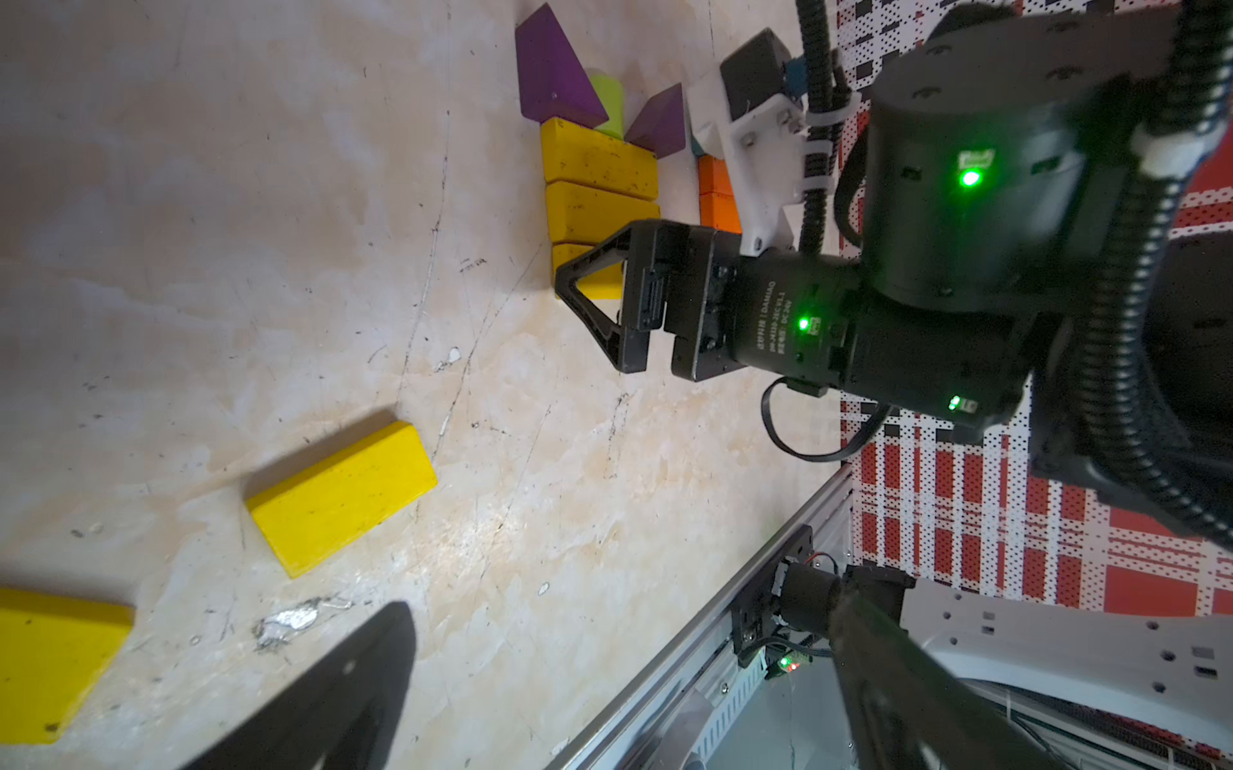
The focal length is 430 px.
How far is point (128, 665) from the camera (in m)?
0.139
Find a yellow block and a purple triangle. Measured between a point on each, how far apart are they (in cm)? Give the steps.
Yellow block: pixel (314, 511), depth ≈ 16.4 cm
Purple triangle: pixel (554, 84), depth ≈ 22.1 cm
Offset in the image plane ≈ 20.5 cm
Depth offset = 22.1 - 16.4 = 5.7 cm
Total distance = √(offset in the image plane² + depth offset²) = √(20.5² + 5.7²) = 21.3 cm
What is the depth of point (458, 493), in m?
0.219
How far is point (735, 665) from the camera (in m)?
0.433
